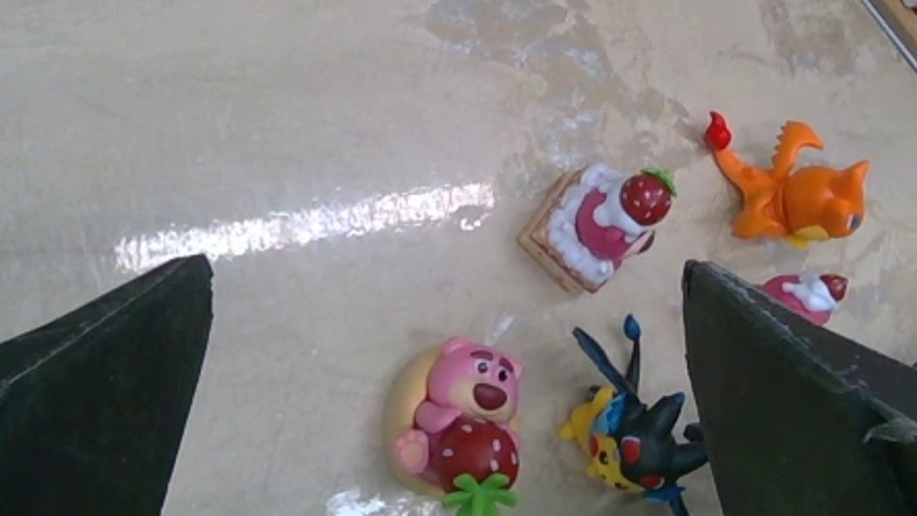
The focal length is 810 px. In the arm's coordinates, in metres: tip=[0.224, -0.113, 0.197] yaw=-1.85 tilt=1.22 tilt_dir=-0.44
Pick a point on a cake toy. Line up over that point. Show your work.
Cake toy: pixel (601, 216)
Where the gripper would land: (255, 354)
Gap right in the image ≈ 0.128 m
Gap up in the image ≈ 0.058 m
Image right, in the arm's axes = (cos(yaw), sin(yaw)) = (cos(-1.85), sin(-1.85)) = (-0.276, -0.961)
Image up, in the arm's axes = (-sin(yaw), cos(yaw)) = (0.961, -0.276)
Move = gap right · image right + gap up · image up = 0.128 · (-0.276, -0.961) + 0.058 · (0.961, -0.276) = (0.020, -0.139) m
New position = tip + move = (0.224, -0.113) + (0.020, -0.139) = (0.244, -0.252) m
Distance to move = √(0.020² + (-0.139)²) = 0.140 m
Lined up already (within 0.02 m)? 0.140 ≥ 0.02, so no
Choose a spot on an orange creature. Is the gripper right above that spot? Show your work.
Orange creature: pixel (808, 206)
Where the gripper would land: (255, 354)
Gap right in the image ≈ 0.254 m
Gap up in the image ≈ 0.077 m
Image right, in the arm's axes = (cos(yaw), sin(yaw)) = (cos(-1.85), sin(-1.85)) = (-0.276, -0.961)
Image up, in the arm's axes = (-sin(yaw), cos(yaw)) = (0.961, -0.276)
Move = gap right · image right + gap up · image up = 0.254 · (-0.276, -0.961) + 0.077 · (0.961, -0.276) = (0.004, -0.265) m
New position = tip + move = (0.224, -0.113) + (0.004, -0.265) = (0.228, -0.378) m
Distance to move = √(0.004² + (-0.265)²) = 0.265 m
Lined up (within 0.02 m)? 0.265 ≥ 0.02, so no
